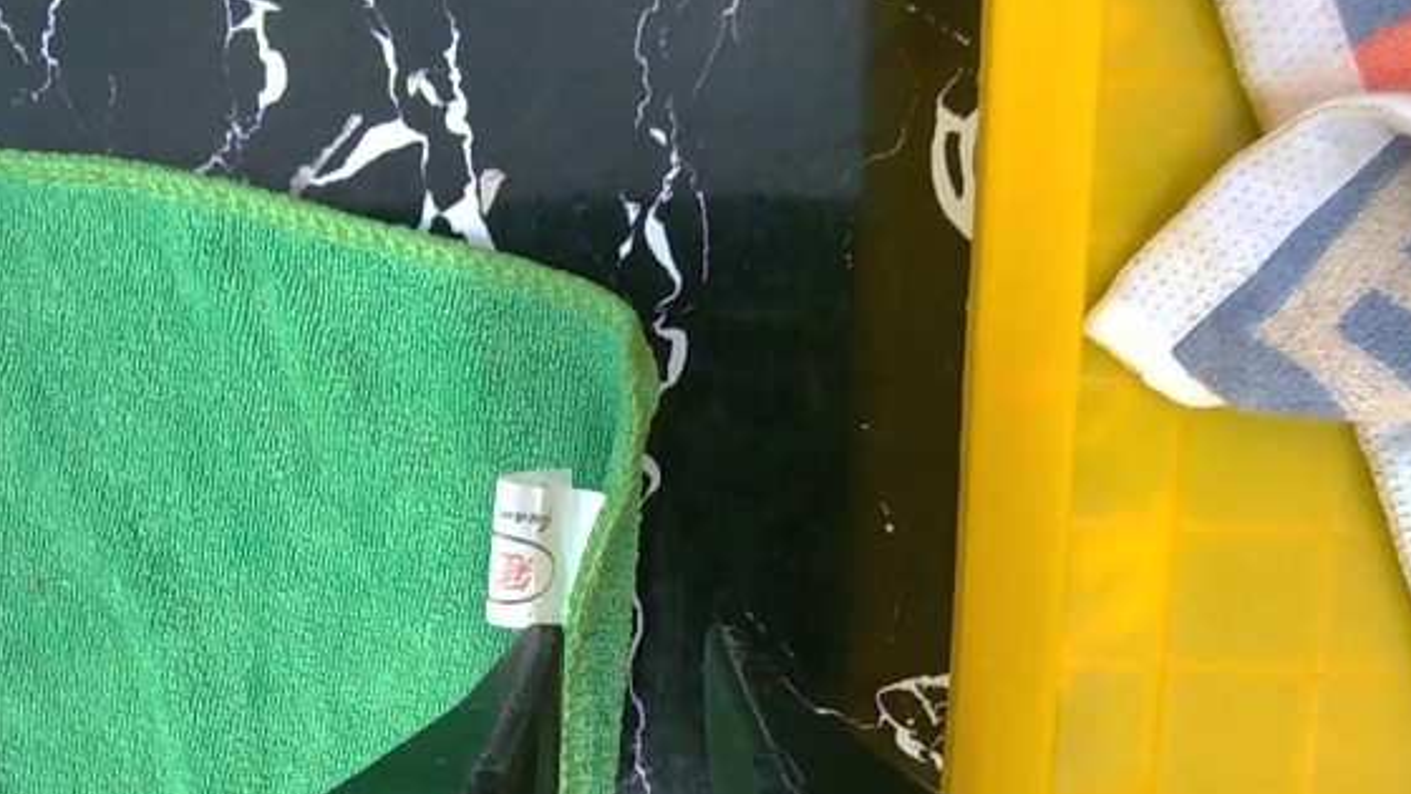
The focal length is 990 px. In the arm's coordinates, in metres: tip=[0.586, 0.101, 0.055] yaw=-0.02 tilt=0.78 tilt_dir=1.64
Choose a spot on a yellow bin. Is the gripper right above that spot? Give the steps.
Yellow bin: at (1190, 626)
Where the gripper would land: (651, 605)
Gap right in the picture: about 0.099 m
Gap up in the picture: about -0.003 m
Picture right, in the arm's axes = (cos(yaw), sin(yaw)) = (cos(-0.02), sin(-0.02)) = (1.000, -0.020)
Picture up, in the arm's axes = (-sin(yaw), cos(yaw)) = (0.020, 1.000)
Move = gap right * picture right + gap up * picture up = 0.099 * (1.000, -0.020) + (-0.003) * (0.020, 1.000) = (0.099, -0.005) m
New position = tip + move = (0.586, 0.101) + (0.099, -0.005) = (0.685, 0.096) m
Distance to move = sqrt(0.099^2 + (-0.005)^2) = 0.099 m
Lined up (within 0.02 m)? 0.099 >= 0.02, so no
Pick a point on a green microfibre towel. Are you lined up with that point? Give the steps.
Green microfibre towel: at (170, 429)
Where the gripper would land: (651, 605)
Gap right in the picture: about -0.093 m
Gap up in the picture: about 0.034 m
Picture right, in the arm's axes = (cos(yaw), sin(yaw)) = (cos(-0.02), sin(-0.02)) = (1.000, -0.020)
Picture up, in the arm's axes = (-sin(yaw), cos(yaw)) = (0.020, 1.000)
Move = gap right * picture right + gap up * picture up = -0.093 * (1.000, -0.020) + 0.034 * (0.020, 1.000) = (-0.092, 0.036) m
New position = tip + move = (0.586, 0.101) + (-0.092, 0.036) = (0.494, 0.137) m
Distance to move = sqrt((-0.092)^2 + 0.036^2) = 0.099 m
Lined up (within 0.02 m)? 0.099 >= 0.02, so no
